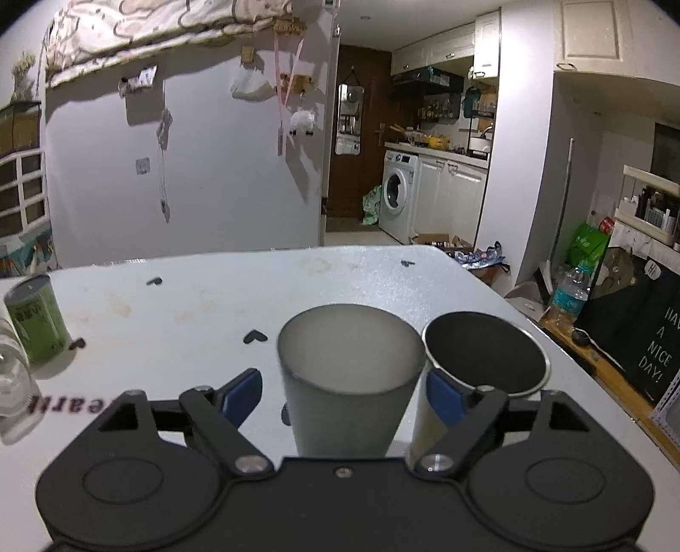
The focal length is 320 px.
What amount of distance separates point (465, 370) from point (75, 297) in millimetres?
527

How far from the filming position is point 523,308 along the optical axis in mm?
1441

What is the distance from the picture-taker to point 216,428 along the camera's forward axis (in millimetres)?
67

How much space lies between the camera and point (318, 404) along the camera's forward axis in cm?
12.1

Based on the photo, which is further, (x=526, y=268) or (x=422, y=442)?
(x=526, y=268)

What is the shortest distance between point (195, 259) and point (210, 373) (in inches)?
11.38

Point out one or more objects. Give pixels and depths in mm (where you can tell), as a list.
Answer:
- grey cup (350, 374)
- green can (36, 325)
- beige cup (485, 361): 199 mm

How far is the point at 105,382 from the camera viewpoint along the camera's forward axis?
9.25 inches

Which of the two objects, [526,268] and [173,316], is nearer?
[173,316]

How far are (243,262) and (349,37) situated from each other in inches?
114.31

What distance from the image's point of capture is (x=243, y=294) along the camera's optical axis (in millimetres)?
404

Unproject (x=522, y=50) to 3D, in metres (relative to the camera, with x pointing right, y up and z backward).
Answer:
(0.927, 1.287, -1.091)

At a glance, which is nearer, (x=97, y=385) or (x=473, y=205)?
(x=97, y=385)

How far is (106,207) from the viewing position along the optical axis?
0.876 m

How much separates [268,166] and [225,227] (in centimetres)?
26.6

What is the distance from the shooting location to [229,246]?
1.098 m

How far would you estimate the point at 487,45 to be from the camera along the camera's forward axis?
1.329 metres

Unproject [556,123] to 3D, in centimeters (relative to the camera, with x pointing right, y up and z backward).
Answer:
(100.1, 82.1, -110.2)
